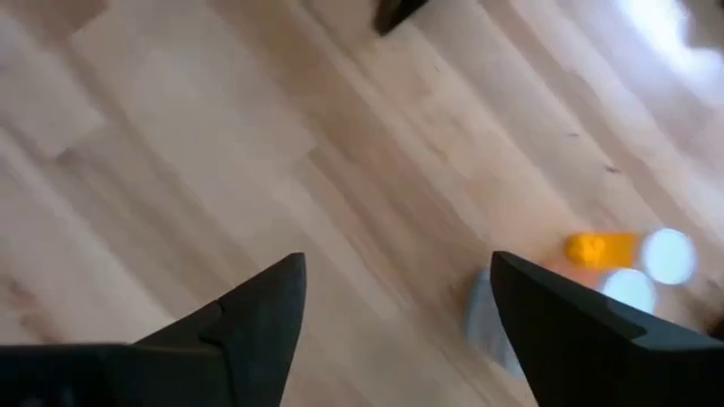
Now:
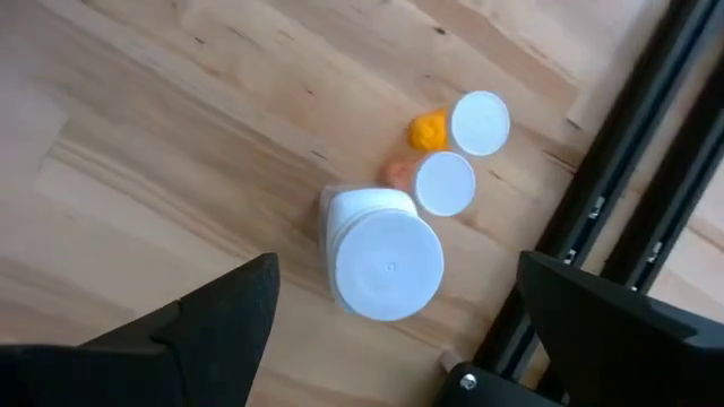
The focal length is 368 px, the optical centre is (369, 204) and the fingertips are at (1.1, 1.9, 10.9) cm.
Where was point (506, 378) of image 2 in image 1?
out of view
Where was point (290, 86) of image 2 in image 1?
[483, 174]
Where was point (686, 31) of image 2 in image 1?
out of view
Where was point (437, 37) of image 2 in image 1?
[607, 174]
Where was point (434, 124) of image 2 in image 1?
[594, 244]
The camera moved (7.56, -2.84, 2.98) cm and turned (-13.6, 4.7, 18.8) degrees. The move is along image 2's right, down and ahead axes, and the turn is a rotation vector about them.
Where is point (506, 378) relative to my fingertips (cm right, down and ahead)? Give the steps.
In image 1: out of view, so can't triangulate
Depth by eye: about 21.9 cm
Right of the camera: about 8.2 cm
Down from the camera: about 10.5 cm
Offset = (right, down, depth) - fingertips = (8.2, 10.5, 21.9) - (1.1, 1.9, 10.9) = (7.1, 8.6, 11.0) cm
Is that point where the fingertips would close? no
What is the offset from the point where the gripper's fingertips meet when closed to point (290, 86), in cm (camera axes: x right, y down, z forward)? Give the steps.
In image 1: (483, 174)
Lens distortion: small
Corrected for the turn = (483, 174) rotated by (13.6, -4.7, -18.8) degrees = (426, 53)
Parallax in x = 426 - 290 = 136 px
Pixels from centre = 426 - 369 = 57 px
Depth = (focal length * move right - pixels from centre * move ahead) / parallax = (368 * 7.56 - 57 * 2.98) / 136 = (2782.08 - 169.86) / 136 = 2612.22 / 136 = 19.2 cm
Right of the camera = (x - centre x) * depth / focal length = (290 - 369) * 19.2 / 368 = -4.1 cm
Down from the camera = (y - centre y) * depth / focal length = (86 - 204) * 19.2 / 368 = -6.2 cm
Offset = (right, down, depth) - fingertips = (-4.1, -6.2, 19.2) - (1.1, 1.9, 10.9) = (-5.2, -8.1, 8.3) cm
Is that point where the fingertips would close? no
